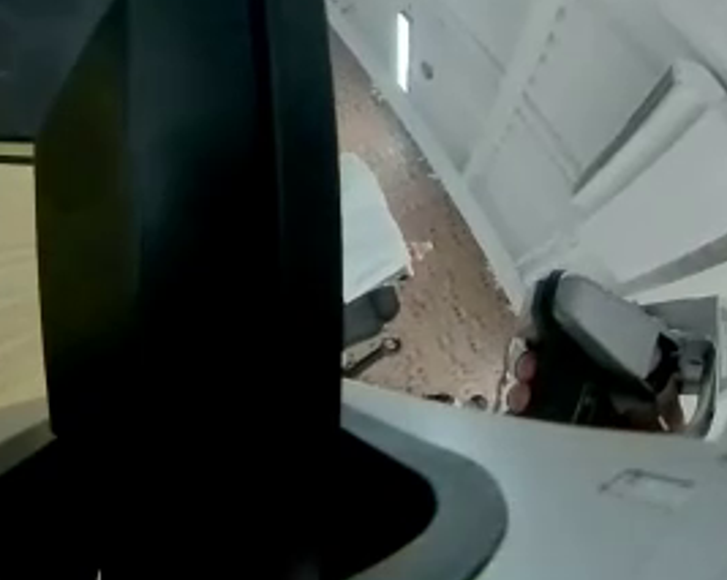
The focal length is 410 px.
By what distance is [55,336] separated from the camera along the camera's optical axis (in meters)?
0.06

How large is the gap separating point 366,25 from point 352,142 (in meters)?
1.59

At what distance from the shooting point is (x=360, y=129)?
469.0 centimetres

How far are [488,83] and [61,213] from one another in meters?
4.00

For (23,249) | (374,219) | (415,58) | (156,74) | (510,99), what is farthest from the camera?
(415,58)

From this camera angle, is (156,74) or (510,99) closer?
(156,74)

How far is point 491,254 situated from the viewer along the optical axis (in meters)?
4.74

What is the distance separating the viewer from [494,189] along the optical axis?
444.9cm

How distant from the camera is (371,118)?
4.74 meters

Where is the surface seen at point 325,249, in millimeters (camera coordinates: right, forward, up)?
(-6, 65, 6)

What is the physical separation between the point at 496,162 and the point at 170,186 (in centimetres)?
443.5

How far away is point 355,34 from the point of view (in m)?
4.93

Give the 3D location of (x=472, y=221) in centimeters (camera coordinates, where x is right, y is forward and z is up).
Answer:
(119.4, 475.8, 69.1)

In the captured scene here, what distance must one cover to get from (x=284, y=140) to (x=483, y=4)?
11.861 ft

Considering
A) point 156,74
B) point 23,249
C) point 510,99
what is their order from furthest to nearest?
point 510,99 → point 23,249 → point 156,74

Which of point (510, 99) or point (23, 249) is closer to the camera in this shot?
point (23, 249)

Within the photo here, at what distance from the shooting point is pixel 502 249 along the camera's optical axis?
4797mm

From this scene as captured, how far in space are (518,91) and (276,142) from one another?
3707 mm

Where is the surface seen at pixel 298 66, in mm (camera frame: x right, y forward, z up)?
(-8, 56, 33)

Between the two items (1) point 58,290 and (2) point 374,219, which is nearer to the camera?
(1) point 58,290

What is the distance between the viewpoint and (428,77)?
13.925 feet

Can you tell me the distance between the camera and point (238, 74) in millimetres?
53

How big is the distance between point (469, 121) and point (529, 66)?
3.946ft
